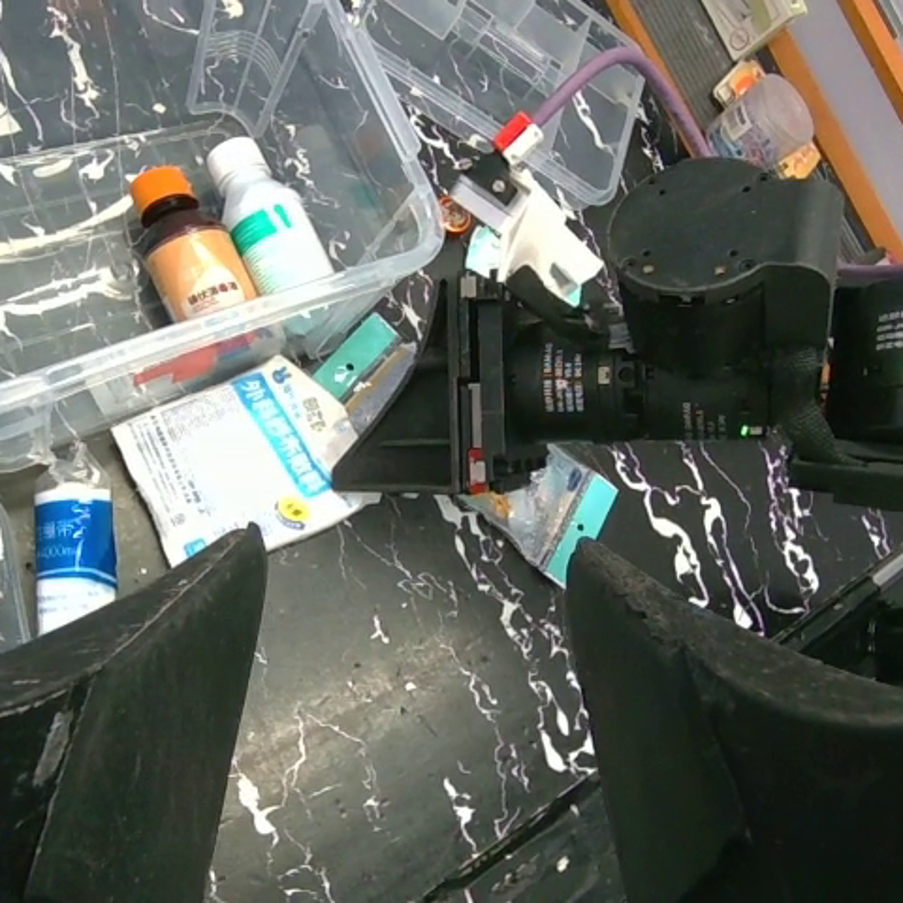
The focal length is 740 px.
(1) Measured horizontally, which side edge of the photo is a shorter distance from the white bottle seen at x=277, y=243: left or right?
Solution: left
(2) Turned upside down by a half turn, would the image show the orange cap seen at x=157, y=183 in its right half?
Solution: yes
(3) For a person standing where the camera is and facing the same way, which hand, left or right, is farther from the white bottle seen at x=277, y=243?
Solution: right
